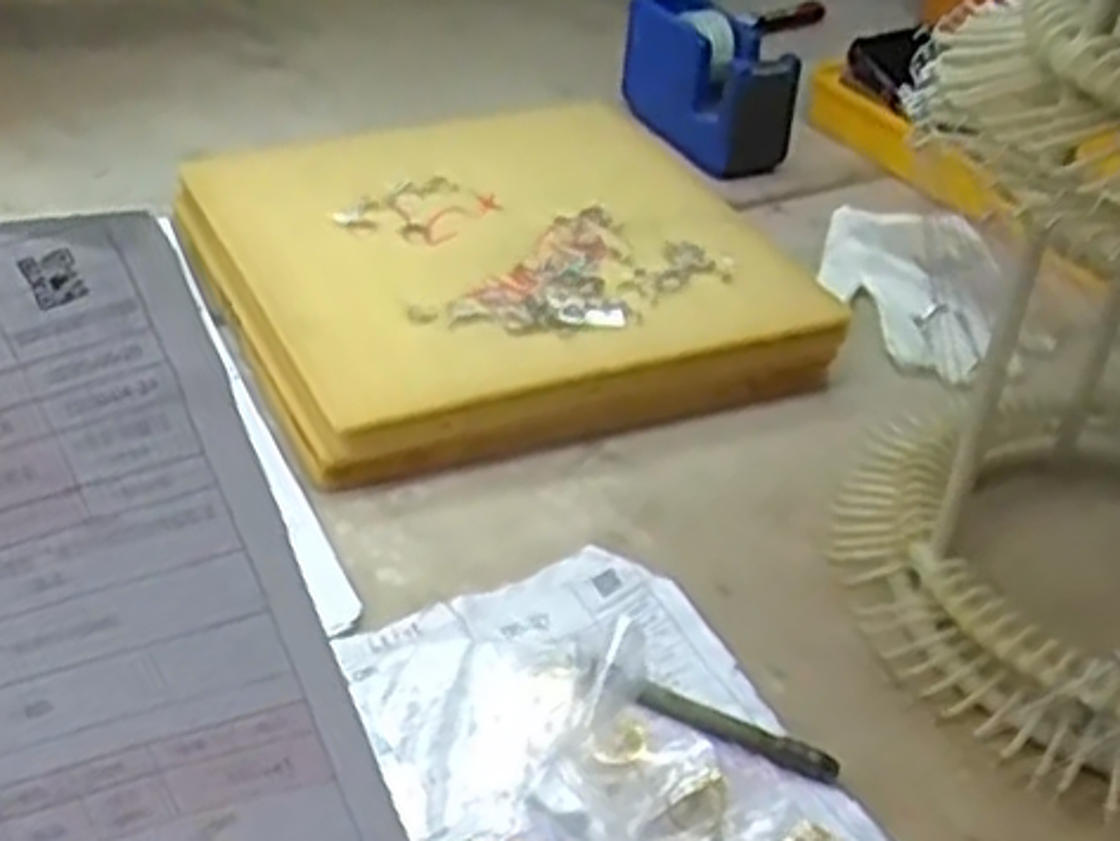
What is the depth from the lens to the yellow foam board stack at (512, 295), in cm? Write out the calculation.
Opposite edges: (273, 416), (841, 303)
Real size across the line of sight ≈ 29.0 cm
Size in the image = √((841 - 273)² + (416 - 303)²) = 579 px
Focal length ≈ 1410 px
Distance from the camera = focal length × real size / size in the image = 1410 × 29.0 / 579 = 70.6 cm
